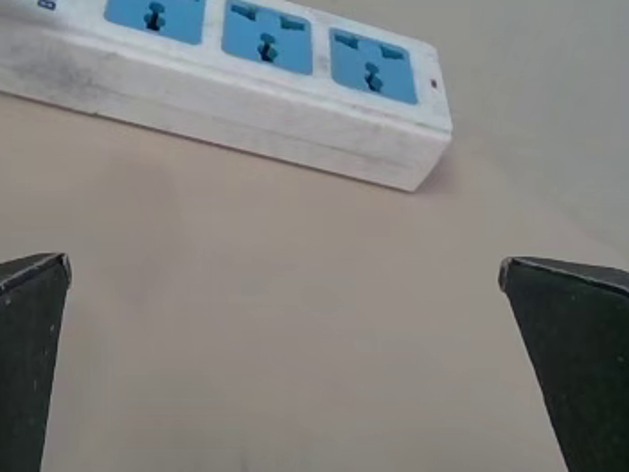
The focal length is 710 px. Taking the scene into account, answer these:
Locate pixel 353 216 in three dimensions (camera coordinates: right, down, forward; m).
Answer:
(0.014, -0.008, 0.272)

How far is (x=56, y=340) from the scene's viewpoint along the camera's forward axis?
0.321 ft

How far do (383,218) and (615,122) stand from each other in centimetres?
18.6

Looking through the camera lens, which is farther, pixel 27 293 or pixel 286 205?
pixel 286 205

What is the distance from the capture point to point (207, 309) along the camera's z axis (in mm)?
219

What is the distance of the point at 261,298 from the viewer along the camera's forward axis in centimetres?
23.0

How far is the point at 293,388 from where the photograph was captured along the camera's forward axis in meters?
0.214

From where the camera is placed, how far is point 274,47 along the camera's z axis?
0.829 ft

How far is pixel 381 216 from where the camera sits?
279 mm

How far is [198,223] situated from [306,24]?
90mm

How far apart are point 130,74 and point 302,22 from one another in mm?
73

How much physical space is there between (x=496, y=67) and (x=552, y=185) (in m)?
0.081

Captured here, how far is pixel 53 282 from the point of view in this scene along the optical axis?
9.5cm

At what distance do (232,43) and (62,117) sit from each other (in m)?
0.066

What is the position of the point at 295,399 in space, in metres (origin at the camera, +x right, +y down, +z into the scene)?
(-0.006, 0.048, 0.212)

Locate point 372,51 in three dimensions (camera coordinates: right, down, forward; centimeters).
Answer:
(2.2, -7.1, 27.4)

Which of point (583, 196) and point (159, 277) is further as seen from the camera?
point (583, 196)

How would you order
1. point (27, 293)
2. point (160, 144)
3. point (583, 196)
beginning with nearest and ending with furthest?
point (27, 293) < point (160, 144) < point (583, 196)

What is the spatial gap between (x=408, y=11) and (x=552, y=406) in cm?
31.9

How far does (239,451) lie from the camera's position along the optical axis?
7.68 inches

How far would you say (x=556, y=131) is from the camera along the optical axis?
0.365 metres

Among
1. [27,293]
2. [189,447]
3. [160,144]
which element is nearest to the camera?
[27,293]
